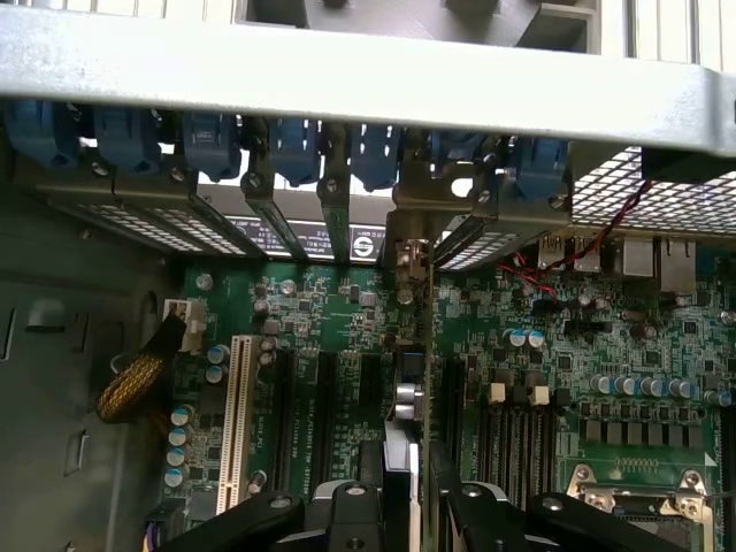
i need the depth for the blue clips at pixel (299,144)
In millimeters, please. 106
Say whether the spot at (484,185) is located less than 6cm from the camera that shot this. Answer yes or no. no
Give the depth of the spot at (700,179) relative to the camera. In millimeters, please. 101
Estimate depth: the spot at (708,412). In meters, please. 0.228
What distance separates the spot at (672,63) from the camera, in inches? 3.3
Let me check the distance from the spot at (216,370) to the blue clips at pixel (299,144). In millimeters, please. 145
